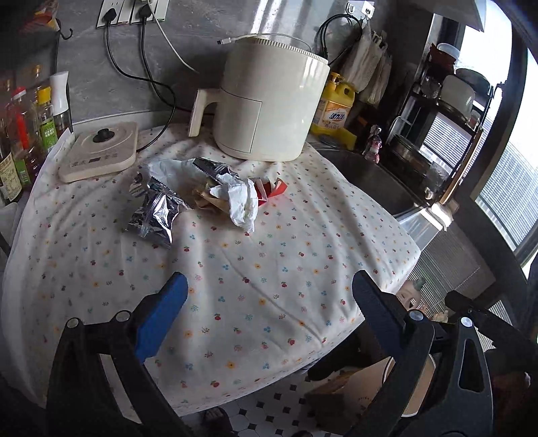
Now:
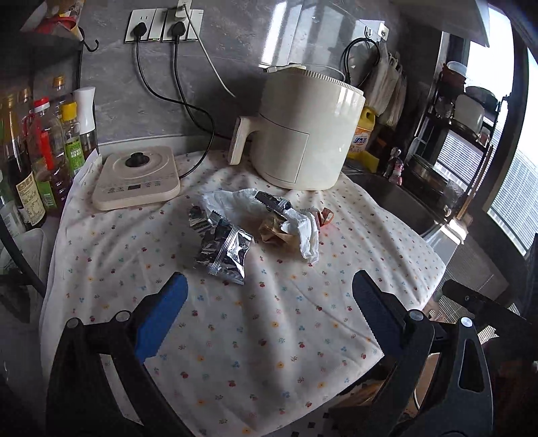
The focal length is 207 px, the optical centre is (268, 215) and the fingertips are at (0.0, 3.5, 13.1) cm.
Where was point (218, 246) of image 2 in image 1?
[146, 209]
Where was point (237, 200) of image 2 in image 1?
[184, 168]
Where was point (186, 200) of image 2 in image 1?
[137, 170]
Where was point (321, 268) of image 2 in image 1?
[259, 238]
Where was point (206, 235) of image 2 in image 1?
[145, 200]
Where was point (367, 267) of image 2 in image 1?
[316, 241]
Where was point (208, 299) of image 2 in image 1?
[136, 261]
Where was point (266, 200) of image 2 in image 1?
[203, 165]
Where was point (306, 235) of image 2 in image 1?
[239, 201]
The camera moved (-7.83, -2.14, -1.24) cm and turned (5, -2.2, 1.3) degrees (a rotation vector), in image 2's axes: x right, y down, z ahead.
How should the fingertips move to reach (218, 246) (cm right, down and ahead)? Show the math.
In image 1: (146, 209)
Lens distortion: too large to triangulate
Estimated depth ≈ 23.2 cm
Right of the camera ≈ -5.8 cm
Down from the camera ≈ 3.6 cm
From the fingertips = (right, down, depth) − fingertips = (-5.8, 3.6, 23.2) − (0.0, 3.5, 13.1) = (-5.8, 0.1, 10.1) cm
Between the fingers? no
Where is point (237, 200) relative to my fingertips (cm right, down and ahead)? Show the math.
In image 1: (184, 168)
Lens distortion: too large to triangulate
Estimated depth ≈ 34.1 cm
Right of the camera = (x − centre x) × depth / focal length = (237 − 268) × 34.1 / 207 = -5.1 cm
Down from the camera = (y − centre y) × depth / focal length = (200 − 215) × 34.1 / 207 = -2.5 cm
From the fingertips = (right, down, depth) − fingertips = (-5.1, -2.5, 34.1) − (0.0, 3.5, 13.1) = (-5.1, -6.0, 21.0) cm
Between the fingers? no
